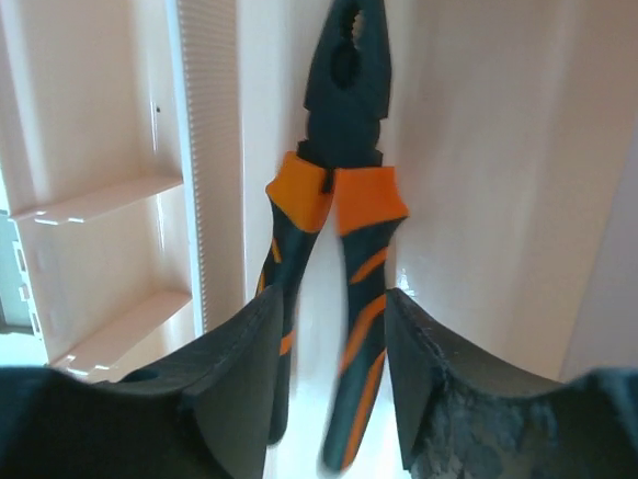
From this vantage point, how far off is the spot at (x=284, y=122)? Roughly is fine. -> 0.16 meters
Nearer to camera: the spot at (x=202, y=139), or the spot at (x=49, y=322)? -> the spot at (x=202, y=139)
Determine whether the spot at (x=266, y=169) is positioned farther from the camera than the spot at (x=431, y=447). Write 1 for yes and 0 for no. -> 1
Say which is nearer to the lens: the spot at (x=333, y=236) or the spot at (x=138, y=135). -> the spot at (x=333, y=236)
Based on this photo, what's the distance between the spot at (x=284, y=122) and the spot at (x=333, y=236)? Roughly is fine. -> 0.05 meters
